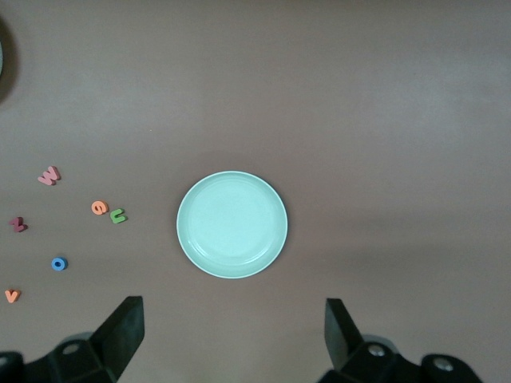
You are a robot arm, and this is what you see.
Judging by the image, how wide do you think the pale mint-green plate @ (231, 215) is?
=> 19.8cm.
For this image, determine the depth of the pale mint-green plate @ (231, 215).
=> 57.0cm.
